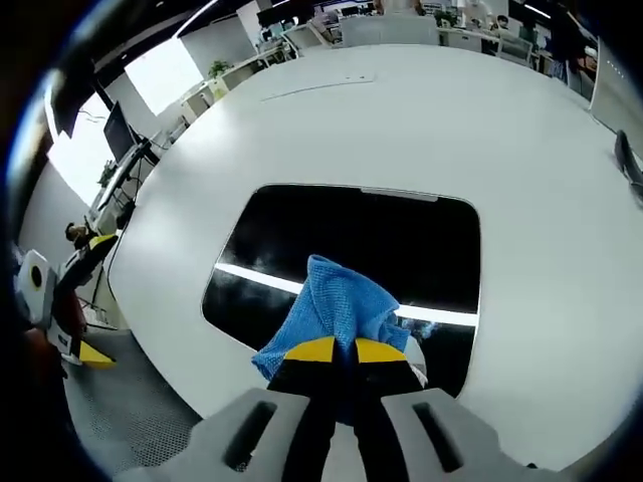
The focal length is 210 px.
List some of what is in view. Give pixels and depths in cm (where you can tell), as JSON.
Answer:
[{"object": "crumpled blue microfibre cleaning cloth", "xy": [337, 306], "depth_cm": 11.2}, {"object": "dark rectangular mirror", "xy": [402, 241]}]

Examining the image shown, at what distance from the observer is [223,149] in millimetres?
342

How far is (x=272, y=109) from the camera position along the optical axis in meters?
0.378

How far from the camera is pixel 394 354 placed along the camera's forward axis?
0.087 metres

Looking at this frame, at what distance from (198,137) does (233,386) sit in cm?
64.1

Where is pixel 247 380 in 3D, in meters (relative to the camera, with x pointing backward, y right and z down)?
(-0.135, -0.069, 0.111)

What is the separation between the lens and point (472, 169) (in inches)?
6.90

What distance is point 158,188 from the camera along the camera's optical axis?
1.291ft

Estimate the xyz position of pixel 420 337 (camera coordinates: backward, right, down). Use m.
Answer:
(-0.117, 0.056, 0.060)

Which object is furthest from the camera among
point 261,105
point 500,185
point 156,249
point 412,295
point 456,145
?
point 261,105

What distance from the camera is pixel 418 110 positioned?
0.248 metres

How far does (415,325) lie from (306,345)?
7.2 centimetres

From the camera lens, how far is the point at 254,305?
0.527 ft

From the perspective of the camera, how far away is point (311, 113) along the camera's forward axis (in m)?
0.311

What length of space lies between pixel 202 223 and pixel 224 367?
0.609 ft

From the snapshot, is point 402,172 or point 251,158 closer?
point 402,172

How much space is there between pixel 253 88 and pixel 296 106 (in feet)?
1.503

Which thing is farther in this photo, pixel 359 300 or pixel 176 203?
pixel 176 203
